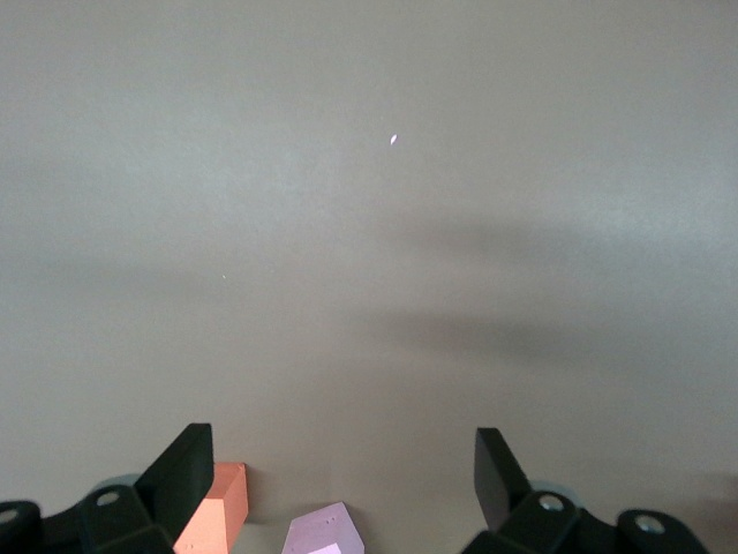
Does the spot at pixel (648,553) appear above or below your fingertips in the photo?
Below.
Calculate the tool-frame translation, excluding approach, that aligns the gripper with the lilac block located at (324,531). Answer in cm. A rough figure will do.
4 cm to the left, 21 cm down.
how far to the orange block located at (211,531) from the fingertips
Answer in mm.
Roughly 334 mm.
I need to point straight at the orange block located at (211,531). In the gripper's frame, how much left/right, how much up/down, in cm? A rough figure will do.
14 cm to the left, 19 cm down.
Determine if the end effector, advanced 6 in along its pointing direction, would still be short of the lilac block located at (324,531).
Yep.
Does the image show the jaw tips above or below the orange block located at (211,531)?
Above.
